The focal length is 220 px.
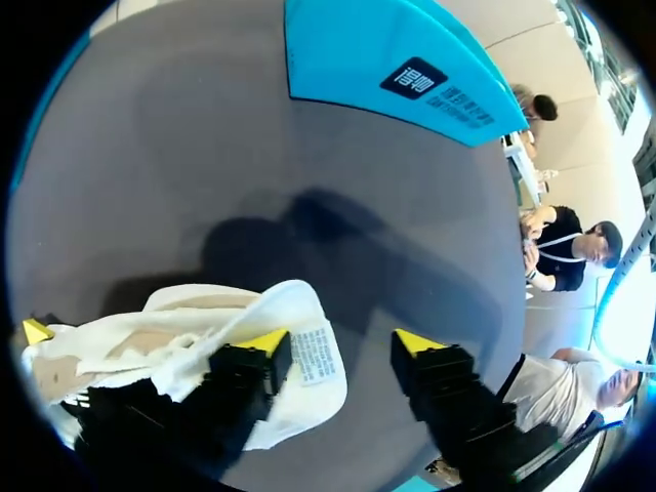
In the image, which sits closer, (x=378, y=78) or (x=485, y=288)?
(x=378, y=78)

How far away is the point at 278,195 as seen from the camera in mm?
163

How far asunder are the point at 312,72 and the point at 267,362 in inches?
8.21

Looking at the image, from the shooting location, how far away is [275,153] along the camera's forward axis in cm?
16.2

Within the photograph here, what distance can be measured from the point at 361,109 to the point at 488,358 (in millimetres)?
508

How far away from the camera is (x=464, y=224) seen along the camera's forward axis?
11.57 inches

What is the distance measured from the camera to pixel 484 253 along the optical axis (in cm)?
32.6

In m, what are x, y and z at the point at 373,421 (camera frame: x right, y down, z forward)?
(0.037, 0.201, 0.197)

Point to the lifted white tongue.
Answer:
(308, 354)

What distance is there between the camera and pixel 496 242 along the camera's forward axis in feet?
1.190

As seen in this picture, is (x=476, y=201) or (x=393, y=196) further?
(x=476, y=201)

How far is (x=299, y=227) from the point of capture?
0.170 metres

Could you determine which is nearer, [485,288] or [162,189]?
[162,189]

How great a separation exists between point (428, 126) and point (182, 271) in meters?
0.340

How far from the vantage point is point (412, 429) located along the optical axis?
0.752ft

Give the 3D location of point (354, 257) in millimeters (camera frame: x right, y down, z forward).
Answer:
(11, 5, 193)

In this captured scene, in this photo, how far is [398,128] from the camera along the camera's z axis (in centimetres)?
23.5

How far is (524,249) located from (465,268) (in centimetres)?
43.5
